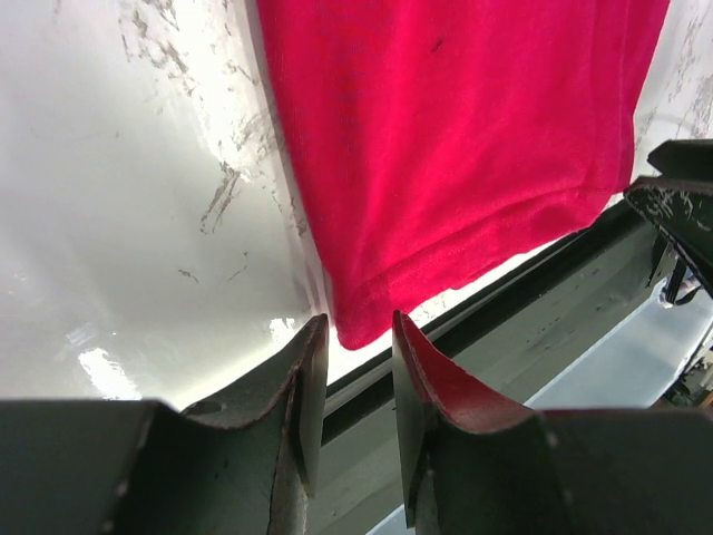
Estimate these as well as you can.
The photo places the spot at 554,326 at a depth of 29.8 cm.
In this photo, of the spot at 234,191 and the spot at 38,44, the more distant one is the spot at 234,191.
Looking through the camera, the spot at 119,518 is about 3.0 cm away.
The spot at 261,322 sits 14.2 cm from the camera.
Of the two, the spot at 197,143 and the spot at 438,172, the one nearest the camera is the spot at 197,143.
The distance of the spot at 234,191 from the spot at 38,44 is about 4.8 cm.
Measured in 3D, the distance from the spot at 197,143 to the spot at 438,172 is 8.2 cm.
